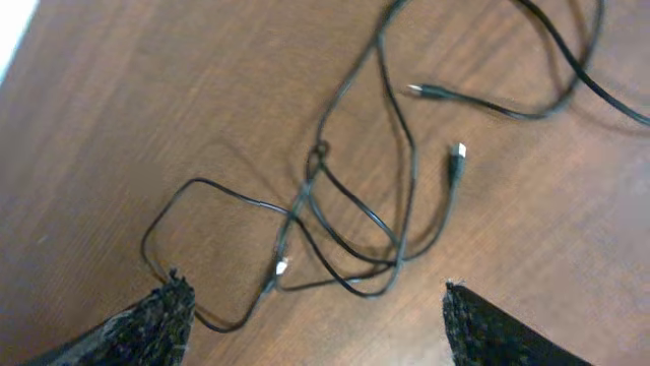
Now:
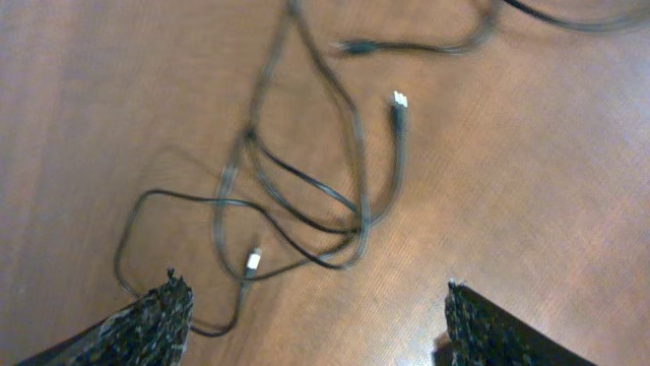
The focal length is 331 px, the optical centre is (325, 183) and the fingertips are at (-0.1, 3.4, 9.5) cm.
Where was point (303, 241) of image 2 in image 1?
[332, 261]
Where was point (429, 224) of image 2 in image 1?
[461, 274]
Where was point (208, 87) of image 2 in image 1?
[275, 94]
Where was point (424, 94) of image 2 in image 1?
[485, 150]
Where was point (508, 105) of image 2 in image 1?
[565, 180]
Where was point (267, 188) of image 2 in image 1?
[309, 202]
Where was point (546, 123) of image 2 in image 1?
[599, 206]
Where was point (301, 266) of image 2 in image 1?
[325, 285]
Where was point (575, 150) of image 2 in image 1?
[623, 238]
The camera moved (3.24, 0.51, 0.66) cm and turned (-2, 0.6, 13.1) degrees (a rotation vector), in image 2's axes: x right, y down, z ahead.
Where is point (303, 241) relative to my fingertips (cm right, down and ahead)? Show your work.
In image 1: (332, 261)
Lens distortion: small
Without the rotation = (332, 261) rotated by (2, -0.6, -13.1) degrees = (345, 246)
Shift in x = 345 - 303 = 42 px
Pixels from centre = 345 - 325 = 20 px
Depth = (focal length * move right - pixels from centre * move ahead) / shift = (331 * 3.24 - 20 * 0.66) / 42 = (1072.44 - 13.2) / 42 = 1059.24 / 42 = 25.2 cm
Right of the camera = (x - centre x) * depth / focal length = (303 - 325) * 25.2 / 331 = -1.7 cm
Down from the camera = (y - centre y) * depth / focal length = (241 - 183) * 25.2 / 331 = 4.4 cm
Offset = (right, down, depth) - fingertips = (-1.7, 4.4, 25.2) - (-0.1, 3.4, 9.5) = (-1.6, 1.0, 15.7) cm
Is that point where the fingertips would close? no
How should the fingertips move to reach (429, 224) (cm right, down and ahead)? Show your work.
In image 1: (461, 274)
Lens distortion: small
Without the rotation = (461, 274) rotated by (2, -0.6, -13.1) degrees = (472, 229)
Shift in x = 472 - 429 = 43 px
Pixels from centre = 472 - 325 = 147 px
Depth = (focal length * move right - pixels from centre * move ahead) / shift = (331 * 3.24 - 147 * 0.66) / 43 = (1072.44 - 97.02) / 43 = 975.42 / 43 = 22.7 cm
Right of the camera = (x - centre x) * depth / focal length = (429 - 325) * 22.7 / 331 = 7.1 cm
Down from the camera = (y - centre y) * depth / focal length = (224 - 183) * 22.7 / 331 = 2.8 cm
Offset = (right, down, depth) - fingertips = (7.1, 2.8, 22.7) - (-0.1, 3.4, 9.5) = (7.2, -0.6, 13.2) cm
Is that point where the fingertips would close? no
